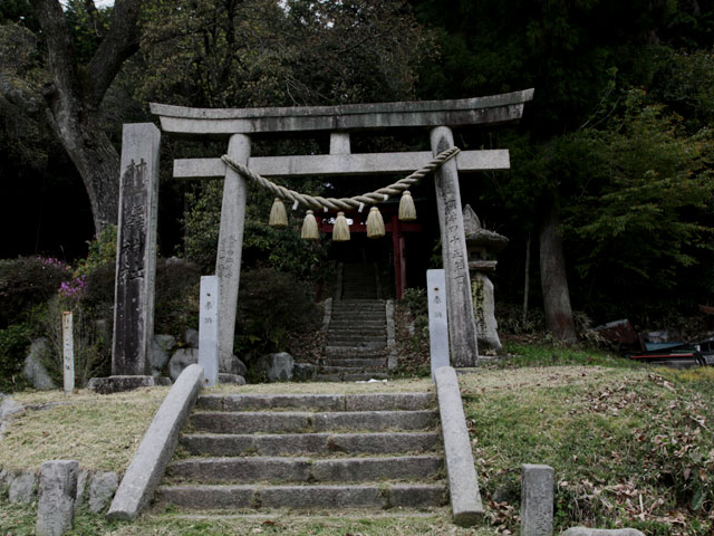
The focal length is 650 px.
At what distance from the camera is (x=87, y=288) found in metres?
11.0

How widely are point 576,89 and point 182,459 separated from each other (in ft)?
41.7

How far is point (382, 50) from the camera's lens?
15.7 meters

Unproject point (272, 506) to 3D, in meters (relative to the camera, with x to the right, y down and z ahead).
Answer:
(-0.68, 1.91, 5.21)

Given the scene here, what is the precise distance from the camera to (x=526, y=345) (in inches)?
563

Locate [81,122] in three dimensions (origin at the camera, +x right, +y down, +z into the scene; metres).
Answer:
(-5.86, -3.10, 13.77)

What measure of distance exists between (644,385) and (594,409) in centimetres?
93

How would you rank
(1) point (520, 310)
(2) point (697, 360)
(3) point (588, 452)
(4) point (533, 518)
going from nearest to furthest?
(4) point (533, 518) → (3) point (588, 452) → (2) point (697, 360) → (1) point (520, 310)

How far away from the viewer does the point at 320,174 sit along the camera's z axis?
951cm

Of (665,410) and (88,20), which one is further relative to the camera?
(88,20)

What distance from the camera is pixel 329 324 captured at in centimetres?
1585

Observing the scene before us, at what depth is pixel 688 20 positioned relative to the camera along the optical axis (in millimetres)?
17782

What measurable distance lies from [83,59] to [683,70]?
17.5m

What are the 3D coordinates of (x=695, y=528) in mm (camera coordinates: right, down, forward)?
(2391, 1840, 4635)

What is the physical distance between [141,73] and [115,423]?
13071 mm

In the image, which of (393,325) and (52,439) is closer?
(52,439)

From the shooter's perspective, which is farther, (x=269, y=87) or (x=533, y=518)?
(x=269, y=87)

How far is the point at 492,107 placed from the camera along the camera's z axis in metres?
9.42

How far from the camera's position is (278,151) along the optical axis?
1616 cm

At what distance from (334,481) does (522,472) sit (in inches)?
70.4

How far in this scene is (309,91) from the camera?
1556 centimetres

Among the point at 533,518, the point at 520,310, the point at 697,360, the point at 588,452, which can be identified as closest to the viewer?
the point at 533,518

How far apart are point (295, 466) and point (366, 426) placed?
95cm
